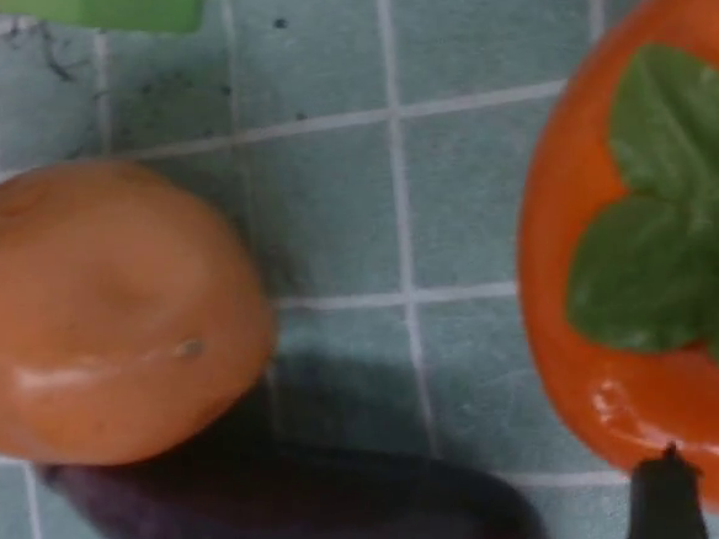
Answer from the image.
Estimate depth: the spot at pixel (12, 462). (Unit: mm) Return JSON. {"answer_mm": 345}
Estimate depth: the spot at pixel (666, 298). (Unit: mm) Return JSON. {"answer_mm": 147}
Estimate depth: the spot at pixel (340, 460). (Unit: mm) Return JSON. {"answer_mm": 240}
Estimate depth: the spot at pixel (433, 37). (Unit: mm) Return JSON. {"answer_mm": 241}
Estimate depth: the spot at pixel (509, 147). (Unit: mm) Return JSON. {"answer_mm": 231}
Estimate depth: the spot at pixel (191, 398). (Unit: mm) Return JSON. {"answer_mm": 237}
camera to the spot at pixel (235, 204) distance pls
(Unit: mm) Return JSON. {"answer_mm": 280}
